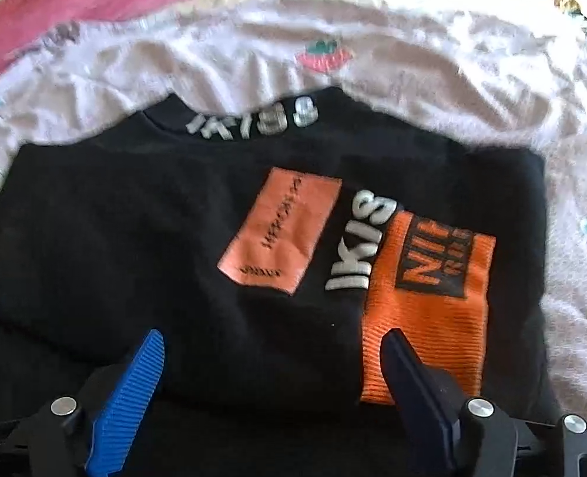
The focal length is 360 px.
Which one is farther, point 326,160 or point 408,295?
point 326,160

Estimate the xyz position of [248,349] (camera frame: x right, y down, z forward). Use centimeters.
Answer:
(-1.7, 4.2, 13.2)

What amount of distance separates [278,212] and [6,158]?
0.311 meters

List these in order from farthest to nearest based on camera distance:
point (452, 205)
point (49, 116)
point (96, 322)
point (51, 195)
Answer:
point (49, 116)
point (51, 195)
point (452, 205)
point (96, 322)

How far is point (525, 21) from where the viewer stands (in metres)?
0.456

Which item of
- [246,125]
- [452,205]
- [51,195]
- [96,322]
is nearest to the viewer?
[96,322]

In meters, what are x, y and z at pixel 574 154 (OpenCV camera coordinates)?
(0.211, -0.063, 0.203)

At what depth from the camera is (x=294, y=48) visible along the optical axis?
332 mm

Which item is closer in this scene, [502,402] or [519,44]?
[502,402]

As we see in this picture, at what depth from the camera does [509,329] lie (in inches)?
5.11

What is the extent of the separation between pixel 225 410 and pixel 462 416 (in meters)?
0.094

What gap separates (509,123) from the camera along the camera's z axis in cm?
23.3

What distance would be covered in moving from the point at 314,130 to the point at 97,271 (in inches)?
6.19

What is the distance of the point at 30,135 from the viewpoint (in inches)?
11.57

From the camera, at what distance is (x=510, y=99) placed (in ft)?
0.804

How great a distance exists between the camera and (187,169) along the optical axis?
210 millimetres

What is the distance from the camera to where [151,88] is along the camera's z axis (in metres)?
0.312

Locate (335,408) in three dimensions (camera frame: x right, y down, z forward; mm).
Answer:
(16, 62, 121)

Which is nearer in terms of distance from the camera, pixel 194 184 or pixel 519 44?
pixel 194 184

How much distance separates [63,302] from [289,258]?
0.118 metres

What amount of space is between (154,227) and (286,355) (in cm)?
9.9

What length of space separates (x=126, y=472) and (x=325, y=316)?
0.104 metres

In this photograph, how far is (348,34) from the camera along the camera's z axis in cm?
33.0
